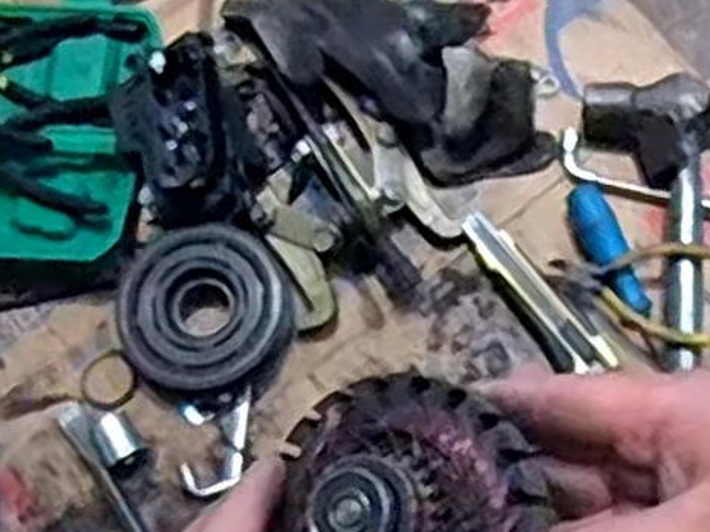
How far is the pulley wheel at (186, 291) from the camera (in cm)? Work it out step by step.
Endpoints: (114, 310), (295, 310)
Actual size ~ 12.1 cm
Size in pixels = 295 - 114 = 181 px
Focal length ~ 1160 px
Distance from the camera = focal length * actual size / size in pixels = 1160 * 12.1 / 181 = 77.5 cm
